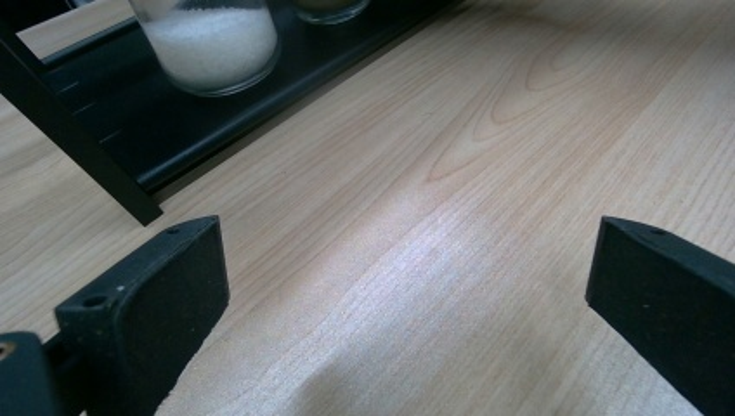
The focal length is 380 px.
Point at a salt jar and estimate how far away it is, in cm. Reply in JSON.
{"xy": [212, 37], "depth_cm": 17.9}
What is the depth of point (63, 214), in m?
0.182
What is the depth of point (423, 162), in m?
0.164
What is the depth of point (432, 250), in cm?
13.5
